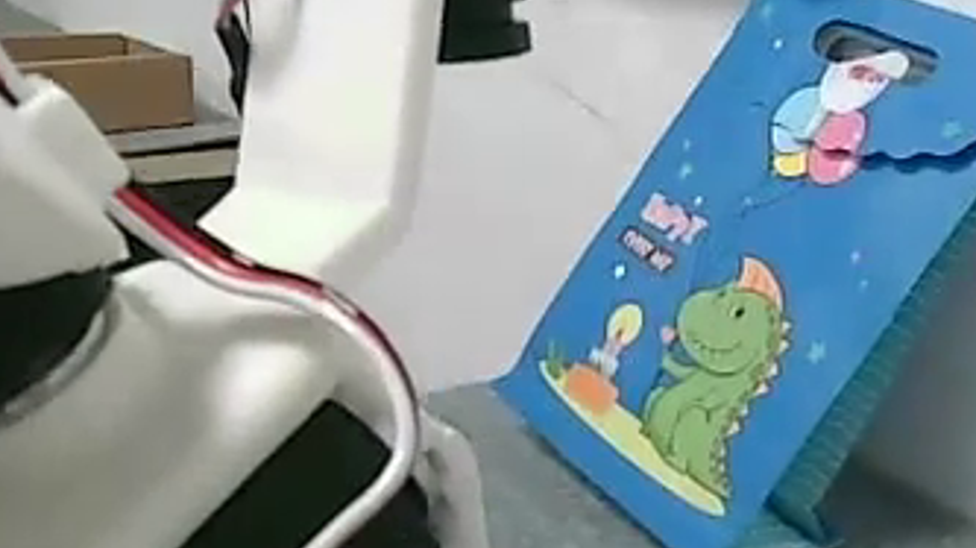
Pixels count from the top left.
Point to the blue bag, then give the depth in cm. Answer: (807, 271), 57.4 cm
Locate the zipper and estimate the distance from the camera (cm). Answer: I don't see any zipper in this image.
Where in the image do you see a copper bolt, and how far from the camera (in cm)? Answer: There isn't a copper bolt in this view.
